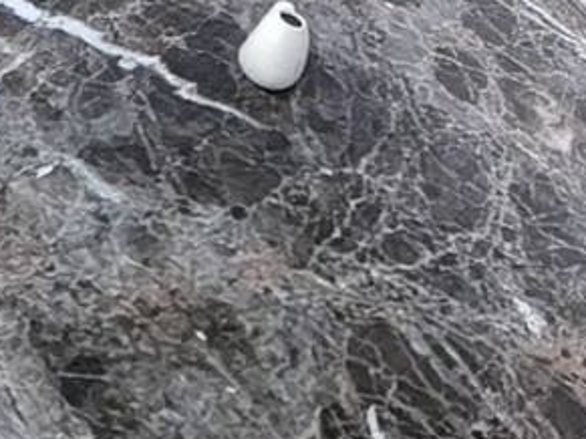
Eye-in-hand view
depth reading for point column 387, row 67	16.7 centimeters.
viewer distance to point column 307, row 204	14.1 centimeters.
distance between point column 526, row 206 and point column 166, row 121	8.2 centimeters.
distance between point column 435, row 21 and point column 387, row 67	2.6 centimeters.
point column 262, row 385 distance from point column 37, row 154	7.1 centimeters.
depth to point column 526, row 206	14.8 centimeters.
